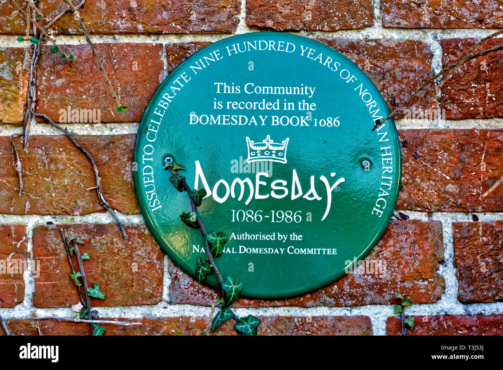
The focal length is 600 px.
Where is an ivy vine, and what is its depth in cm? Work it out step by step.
Location: (211, 254)
Edges: (168, 156), (243, 334)
Span in the image = √((243 - 168)² + (334 - 156)²) = 193 px
Actual span ≈ 14.9 cm
Distance from the camera = focal length · actual span / span in the image = 600 · 14.9 / 193 = 46.3 cm
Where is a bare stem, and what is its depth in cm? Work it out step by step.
Location: (94, 169)
Edges: (34, 110), (127, 239)
Span in the image = √((127 - 34)² + (239 - 110)²) = 159 px
Actual span ≈ 12.5 cm
Distance from the camera = focal length · actual span / span in the image = 600 · 12.5 / 159 = 47.2 cm
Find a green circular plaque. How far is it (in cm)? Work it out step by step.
Location: (269, 163)
Edges: (168, 76), (372, 247)
Span in the image = √((372 - 168)² + (247 - 76)²) = 266 px
Actual span ≈ 20.9 cm
Distance from the camera = focal length · actual span / span in the image = 600 · 20.9 / 266 = 47.1 cm
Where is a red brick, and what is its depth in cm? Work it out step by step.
Location: (355, 286)
Edges: (174, 302), (442, 260)
Span in the image = √((442 - 174)² + (302 - 260)²) = 271 px
Actual span ≈ 21.1 cm
Distance from the camera = focal length · actual span / span in the image = 600 · 21.1 / 271 = 46.7 cm
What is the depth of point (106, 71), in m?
0.484
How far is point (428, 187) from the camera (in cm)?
47.5
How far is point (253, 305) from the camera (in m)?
0.464
